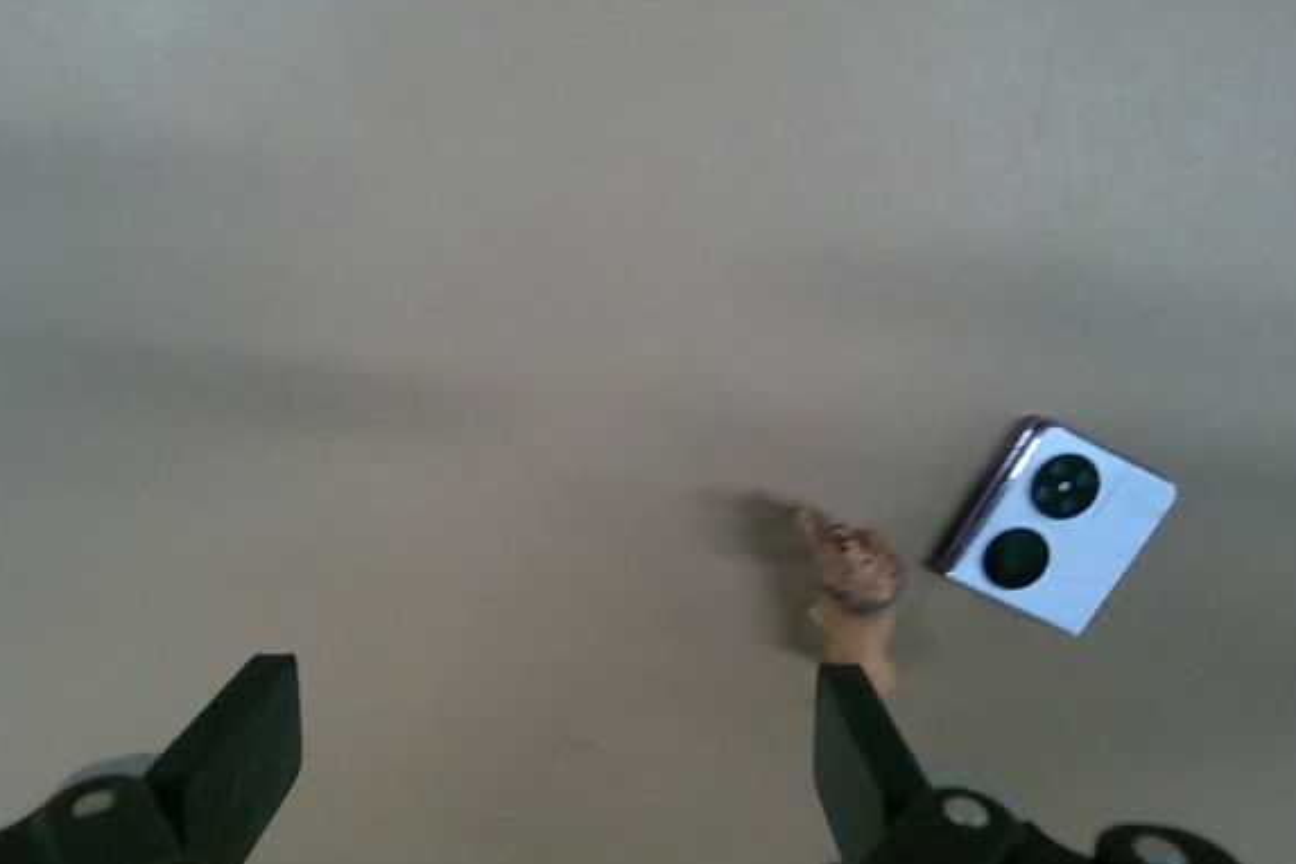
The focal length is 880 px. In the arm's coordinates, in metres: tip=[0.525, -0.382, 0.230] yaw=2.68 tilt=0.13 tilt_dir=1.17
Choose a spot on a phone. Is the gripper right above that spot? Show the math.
Phone: at (1057, 525)
Where the gripper would land: (585, 408)
Error right in the image ≈ 0.217 m
Error up in the image ≈ -0.061 m
Image right, in the arm's axes = (cos(yaw), sin(yaw)) = (cos(2.68), sin(2.68)) = (-0.895, 0.445)
Image up, in the arm's axes = (-sin(yaw), cos(yaw)) = (-0.445, -0.895)
Move = error right × image right + error up × image up = 0.217 × (-0.895, 0.445) + (-0.061) × (-0.445, -0.895) = (-0.167, 0.151) m
Target = tip + move = (0.525, -0.382) + (-0.167, 0.151) = (0.358, -0.231) m
Length of the move = √((-0.167)² + 0.151²) = 0.225 m
Lined up (within 0.02 m)? 0.225 ≥ 0.02, so no
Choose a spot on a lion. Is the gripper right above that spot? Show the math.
Lion: at (858, 577)
Where the gripper would land: (585, 408)
Error right in the image ≈ 0.108 m
Error up in the image ≈ -0.057 m
Image right, in the arm's axes = (cos(yaw), sin(yaw)) = (cos(2.68), sin(2.68)) = (-0.895, 0.445)
Image up, in the arm's axes = (-sin(yaw), cos(yaw)) = (-0.445, -0.895)
Move = error right × image right + error up × image up = 0.108 × (-0.895, 0.445) + (-0.057) × (-0.445, -0.895) = (-0.071, 0.099) m
Target = tip + move = (0.525, -0.382) + (-0.071, 0.099) = (0.454, -0.283) m
Length of the move = √((-0.071)² + 0.099²) = 0.122 m
Lined up (within 0.02 m)? 0.122 ≥ 0.02, so no
